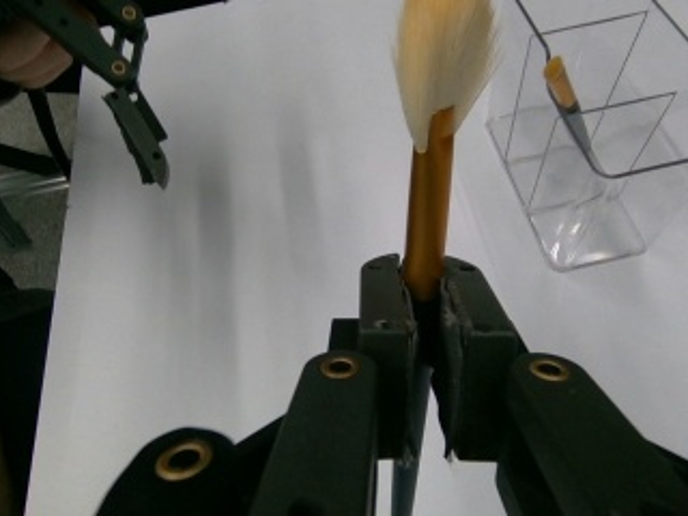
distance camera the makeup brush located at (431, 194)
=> About 8.9cm.
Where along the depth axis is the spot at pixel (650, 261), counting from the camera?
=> I'd estimate 25.9cm.
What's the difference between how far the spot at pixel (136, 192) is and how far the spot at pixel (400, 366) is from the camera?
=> I'd say 26.1cm.
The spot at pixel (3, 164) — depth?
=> The depth is 123.2cm.
